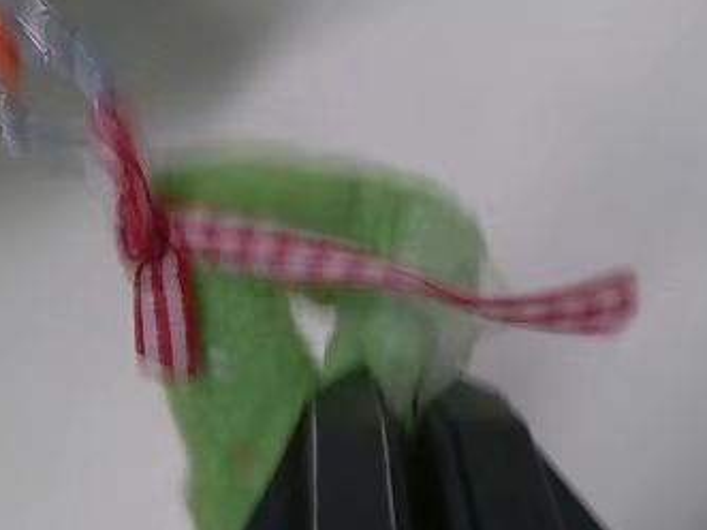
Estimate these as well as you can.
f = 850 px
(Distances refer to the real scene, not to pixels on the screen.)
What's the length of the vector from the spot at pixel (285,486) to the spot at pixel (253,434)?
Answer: 0.035m
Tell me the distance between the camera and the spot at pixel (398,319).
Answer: 0.096m
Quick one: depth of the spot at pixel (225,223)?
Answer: 0.110m
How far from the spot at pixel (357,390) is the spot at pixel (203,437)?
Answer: 0.034m
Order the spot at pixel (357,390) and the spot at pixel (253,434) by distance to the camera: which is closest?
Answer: The spot at pixel (357,390)
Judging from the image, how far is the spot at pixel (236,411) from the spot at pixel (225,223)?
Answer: 0.024m
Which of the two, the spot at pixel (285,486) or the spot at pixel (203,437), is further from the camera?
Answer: The spot at pixel (203,437)
